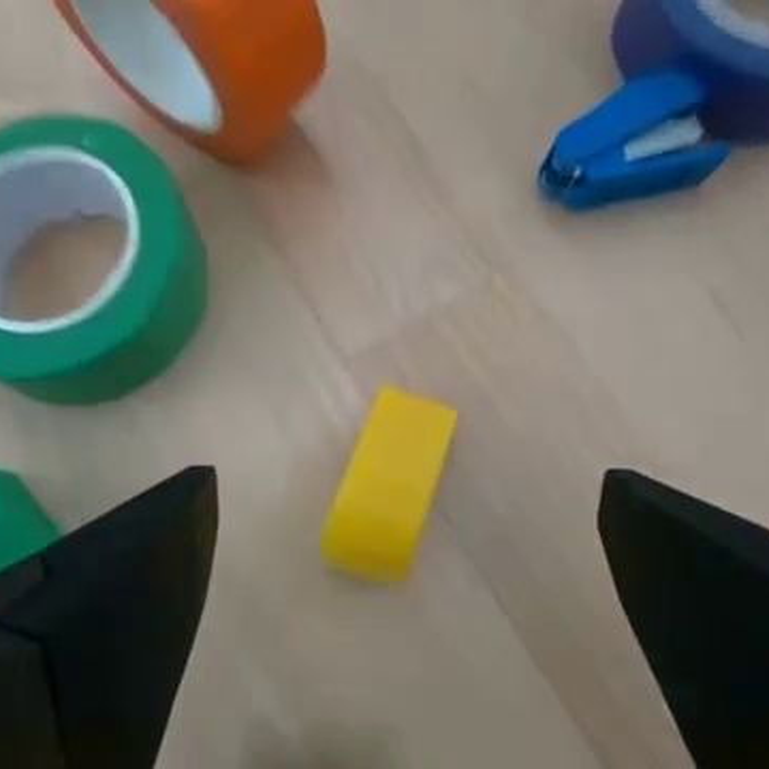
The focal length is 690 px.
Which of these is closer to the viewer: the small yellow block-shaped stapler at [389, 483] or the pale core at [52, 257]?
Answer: the small yellow block-shaped stapler
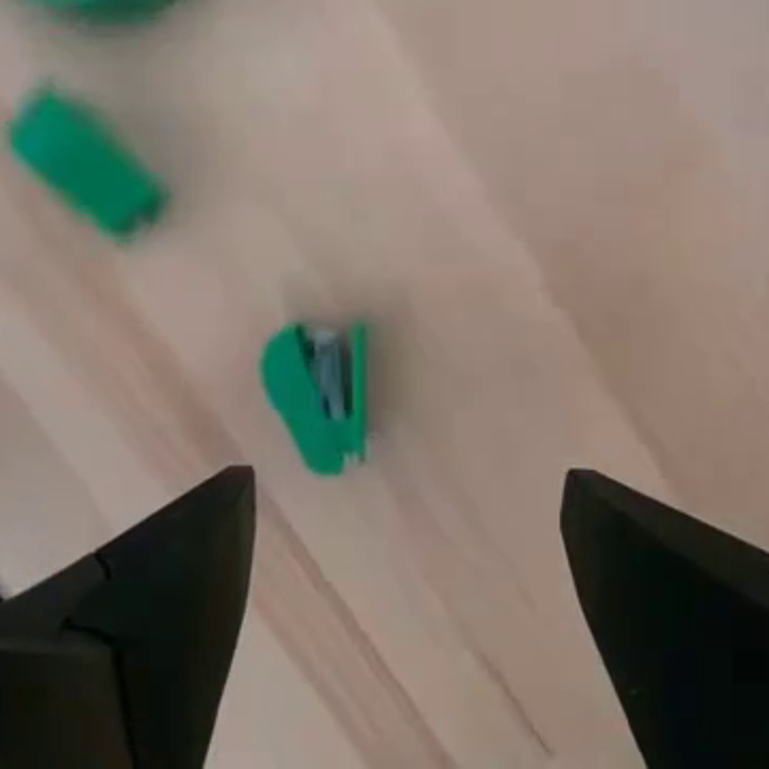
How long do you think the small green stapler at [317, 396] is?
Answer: 36 mm
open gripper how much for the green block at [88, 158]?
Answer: 20 mm
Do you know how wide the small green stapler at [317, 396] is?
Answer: 24 mm
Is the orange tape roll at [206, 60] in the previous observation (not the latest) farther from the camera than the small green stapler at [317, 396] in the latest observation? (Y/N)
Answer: N
